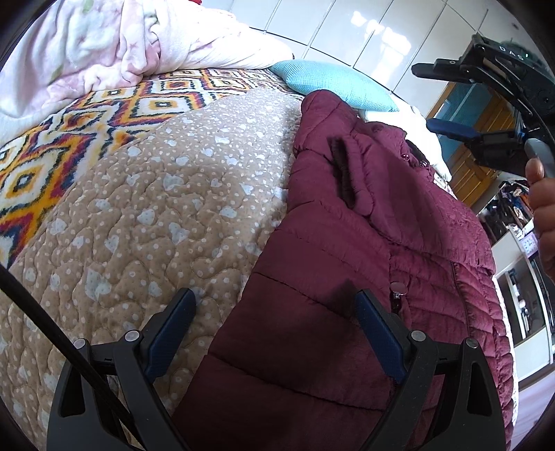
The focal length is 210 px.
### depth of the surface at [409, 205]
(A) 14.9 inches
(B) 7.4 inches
B

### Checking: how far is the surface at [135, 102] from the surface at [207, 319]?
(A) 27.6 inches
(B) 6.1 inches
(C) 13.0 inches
C

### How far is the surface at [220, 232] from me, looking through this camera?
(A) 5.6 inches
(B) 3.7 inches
A

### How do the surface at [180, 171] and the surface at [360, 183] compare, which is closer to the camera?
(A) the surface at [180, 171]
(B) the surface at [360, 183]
A

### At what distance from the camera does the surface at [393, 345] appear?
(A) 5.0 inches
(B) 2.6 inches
B

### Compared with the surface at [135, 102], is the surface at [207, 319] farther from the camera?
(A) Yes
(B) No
B

